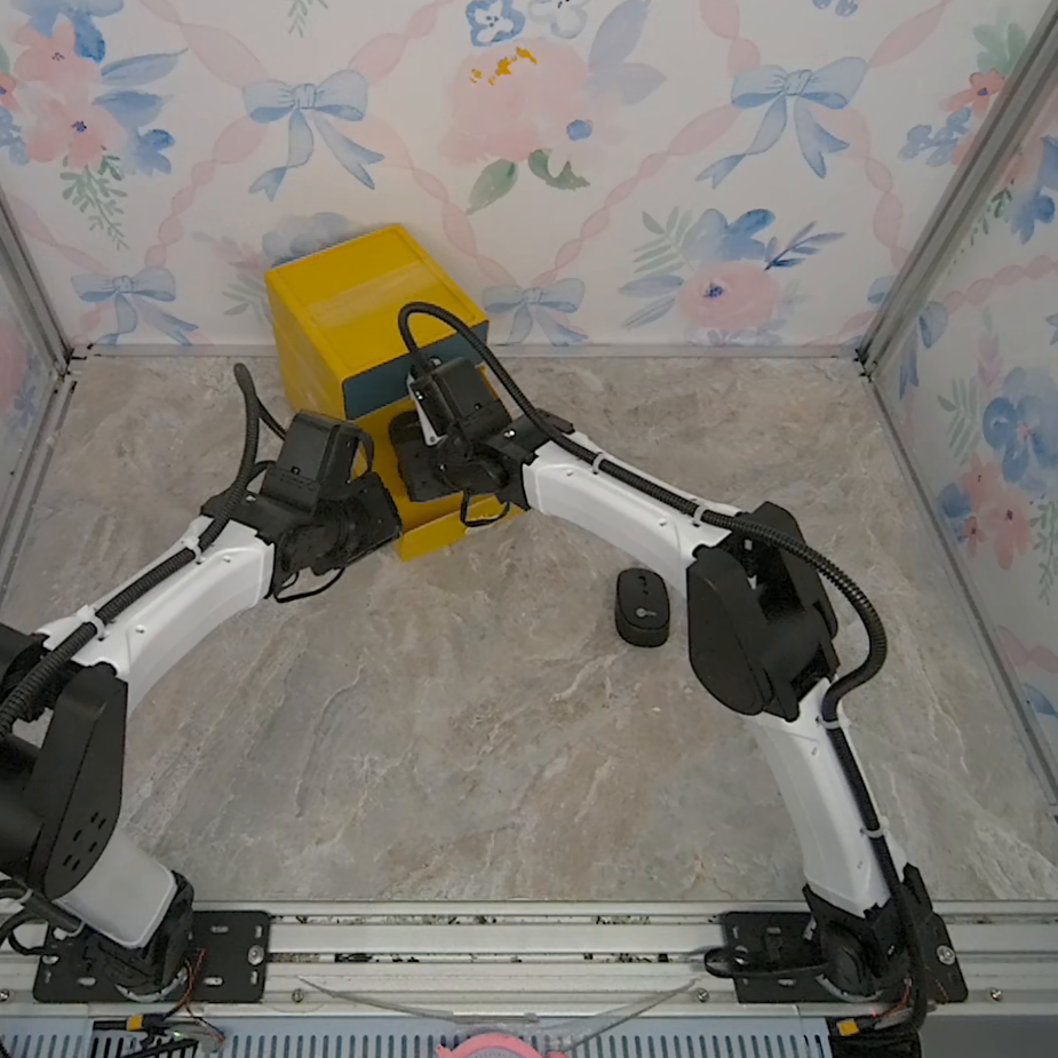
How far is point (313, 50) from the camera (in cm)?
94.1
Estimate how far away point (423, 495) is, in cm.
90.1
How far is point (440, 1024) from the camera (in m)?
0.726
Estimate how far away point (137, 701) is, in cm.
50.8
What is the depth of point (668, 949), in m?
0.778
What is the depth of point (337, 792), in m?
0.852
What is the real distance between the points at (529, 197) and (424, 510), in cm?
44.3
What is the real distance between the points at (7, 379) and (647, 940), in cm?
100.6
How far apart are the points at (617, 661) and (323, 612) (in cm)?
33.4
